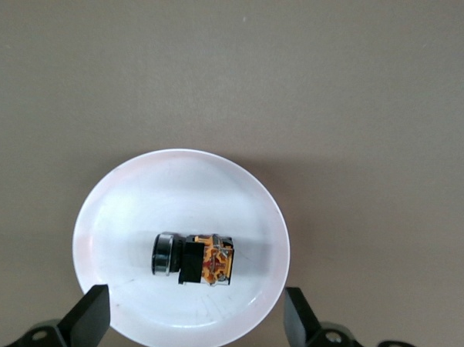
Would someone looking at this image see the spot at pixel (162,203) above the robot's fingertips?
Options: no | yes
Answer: yes
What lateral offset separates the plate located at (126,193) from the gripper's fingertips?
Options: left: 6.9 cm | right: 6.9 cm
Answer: left: 6.9 cm
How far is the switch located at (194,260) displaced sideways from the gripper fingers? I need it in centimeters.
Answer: left: 0.8 cm
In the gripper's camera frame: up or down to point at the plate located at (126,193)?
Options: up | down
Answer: up
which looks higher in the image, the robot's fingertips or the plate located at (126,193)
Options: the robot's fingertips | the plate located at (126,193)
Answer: the plate located at (126,193)
